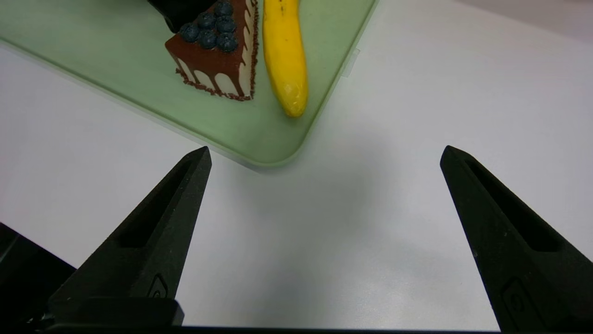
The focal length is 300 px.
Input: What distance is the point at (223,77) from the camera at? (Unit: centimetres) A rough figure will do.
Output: 24 centimetres, roughly.
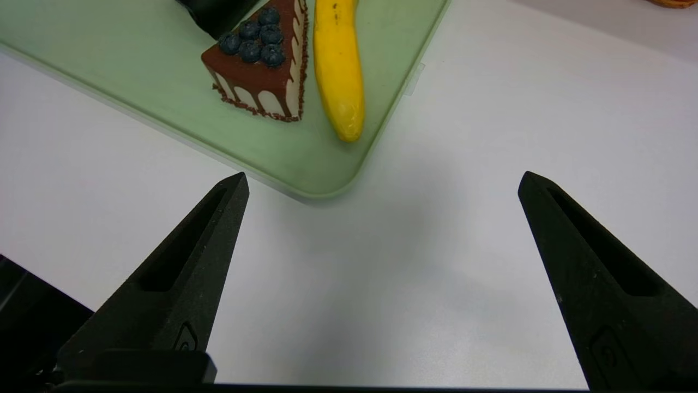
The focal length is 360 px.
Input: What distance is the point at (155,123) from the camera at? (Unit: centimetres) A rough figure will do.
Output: 28 centimetres, roughly.
